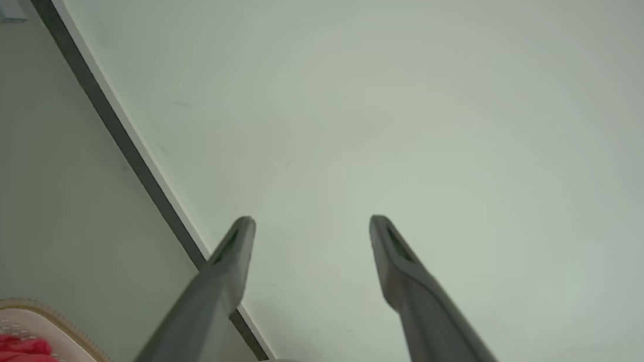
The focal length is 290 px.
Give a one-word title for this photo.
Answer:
Gripper
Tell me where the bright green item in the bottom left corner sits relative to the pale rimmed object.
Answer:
The item in the bottom left corner is pinkish red, not green, and it appears inside the pale rimmed object.
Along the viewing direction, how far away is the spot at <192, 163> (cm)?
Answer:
66.5 cm
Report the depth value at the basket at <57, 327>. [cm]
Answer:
29.4 cm
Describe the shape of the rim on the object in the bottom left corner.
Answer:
Curved, like an arc
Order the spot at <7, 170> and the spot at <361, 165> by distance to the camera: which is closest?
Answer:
the spot at <7, 170>
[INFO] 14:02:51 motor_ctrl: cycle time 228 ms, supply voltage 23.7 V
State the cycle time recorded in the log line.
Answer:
228 ms
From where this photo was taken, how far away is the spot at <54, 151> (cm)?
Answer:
49.5 cm
